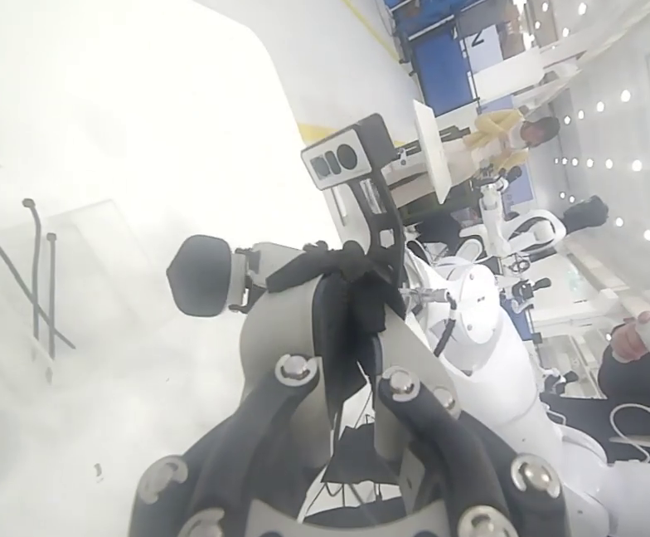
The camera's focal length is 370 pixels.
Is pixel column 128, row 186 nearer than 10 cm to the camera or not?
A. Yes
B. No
B
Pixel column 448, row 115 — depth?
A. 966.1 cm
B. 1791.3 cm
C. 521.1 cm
C
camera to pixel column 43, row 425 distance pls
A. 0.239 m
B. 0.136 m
A
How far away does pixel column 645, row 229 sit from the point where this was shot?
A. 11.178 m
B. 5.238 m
B
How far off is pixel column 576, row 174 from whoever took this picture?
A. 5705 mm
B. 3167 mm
A
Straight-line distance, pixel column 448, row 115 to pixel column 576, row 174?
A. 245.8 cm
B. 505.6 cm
A
